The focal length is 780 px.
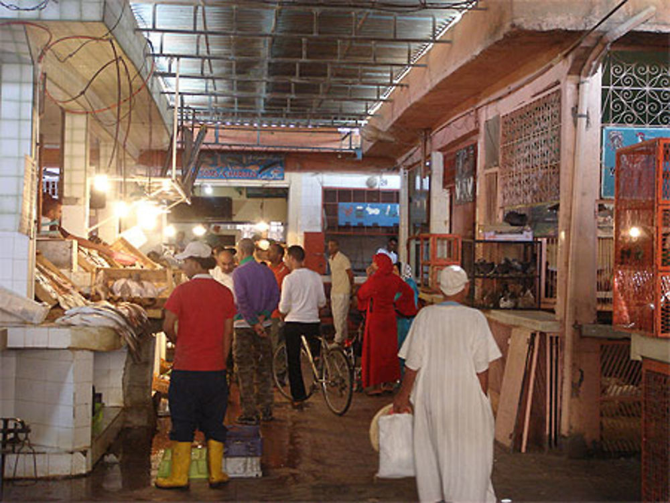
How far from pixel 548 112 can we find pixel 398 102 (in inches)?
167

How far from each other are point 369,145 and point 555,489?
33.3 ft

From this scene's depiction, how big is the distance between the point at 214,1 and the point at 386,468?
494 cm

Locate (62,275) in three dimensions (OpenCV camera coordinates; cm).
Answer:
(-279, 25, 801)

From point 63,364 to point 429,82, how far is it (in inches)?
226

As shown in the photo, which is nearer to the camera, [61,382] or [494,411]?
[61,382]

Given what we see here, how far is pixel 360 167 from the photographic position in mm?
18453

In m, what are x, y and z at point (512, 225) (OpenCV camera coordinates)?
(2.01, -0.30, 8.85)

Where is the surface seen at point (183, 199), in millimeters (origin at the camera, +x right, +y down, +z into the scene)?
(-2390, -816, 12375)

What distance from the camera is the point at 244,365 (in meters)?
8.27

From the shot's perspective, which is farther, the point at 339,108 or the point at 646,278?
the point at 339,108

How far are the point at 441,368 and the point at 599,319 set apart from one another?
3.27 metres

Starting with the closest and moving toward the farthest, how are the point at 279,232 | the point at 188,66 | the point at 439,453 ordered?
1. the point at 439,453
2. the point at 188,66
3. the point at 279,232

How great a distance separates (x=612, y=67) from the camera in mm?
7449

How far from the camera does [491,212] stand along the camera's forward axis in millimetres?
9477

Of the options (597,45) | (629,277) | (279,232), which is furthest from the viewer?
(279,232)

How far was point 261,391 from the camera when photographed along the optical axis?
8438 millimetres

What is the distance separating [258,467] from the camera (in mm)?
6262

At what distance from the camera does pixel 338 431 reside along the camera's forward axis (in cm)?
804

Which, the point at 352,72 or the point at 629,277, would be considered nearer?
the point at 629,277

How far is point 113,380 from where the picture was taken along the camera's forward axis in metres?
8.05

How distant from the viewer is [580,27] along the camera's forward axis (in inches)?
271

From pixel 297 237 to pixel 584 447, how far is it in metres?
13.2
